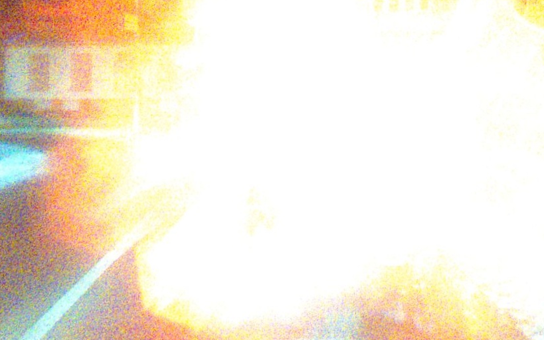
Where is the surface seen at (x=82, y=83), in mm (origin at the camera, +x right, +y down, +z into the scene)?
(-9696, -4241, 55048)

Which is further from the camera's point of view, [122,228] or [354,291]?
[122,228]

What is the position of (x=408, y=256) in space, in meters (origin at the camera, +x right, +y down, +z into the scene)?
(1.02, 0.61, 8.05)

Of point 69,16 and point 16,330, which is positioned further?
point 69,16

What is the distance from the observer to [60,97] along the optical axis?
5509 centimetres

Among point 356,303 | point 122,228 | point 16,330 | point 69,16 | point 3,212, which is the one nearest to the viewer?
point 16,330

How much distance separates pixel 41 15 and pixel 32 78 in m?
16.5

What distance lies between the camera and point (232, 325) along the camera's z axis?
7.93 meters

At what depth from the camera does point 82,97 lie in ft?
180

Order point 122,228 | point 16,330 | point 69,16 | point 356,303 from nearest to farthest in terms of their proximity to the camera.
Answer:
point 16,330 < point 356,303 < point 122,228 < point 69,16

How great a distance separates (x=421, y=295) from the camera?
26.9 ft

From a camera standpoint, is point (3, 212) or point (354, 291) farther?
point (3, 212)

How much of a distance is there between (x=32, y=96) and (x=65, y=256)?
153ft

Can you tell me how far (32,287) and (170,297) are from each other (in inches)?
46.1

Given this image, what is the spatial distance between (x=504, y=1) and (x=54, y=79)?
100ft

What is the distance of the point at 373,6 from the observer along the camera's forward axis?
5290 centimetres

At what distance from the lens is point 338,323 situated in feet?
26.0

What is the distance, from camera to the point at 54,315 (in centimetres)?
747

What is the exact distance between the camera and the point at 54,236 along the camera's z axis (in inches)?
457

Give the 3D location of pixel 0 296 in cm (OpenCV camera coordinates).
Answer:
(-205, 91, 829)

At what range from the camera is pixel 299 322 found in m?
7.79

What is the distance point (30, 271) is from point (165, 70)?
1777 inches

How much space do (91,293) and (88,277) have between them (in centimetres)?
59
